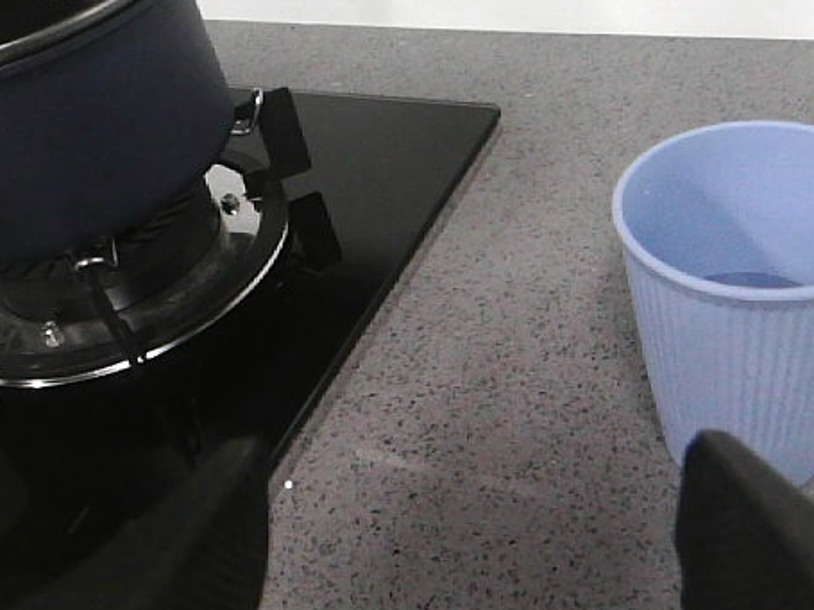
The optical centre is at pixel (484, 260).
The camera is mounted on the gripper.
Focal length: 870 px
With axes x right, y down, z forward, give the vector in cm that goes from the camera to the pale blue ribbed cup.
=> (9.6, -0.9, 29.5)
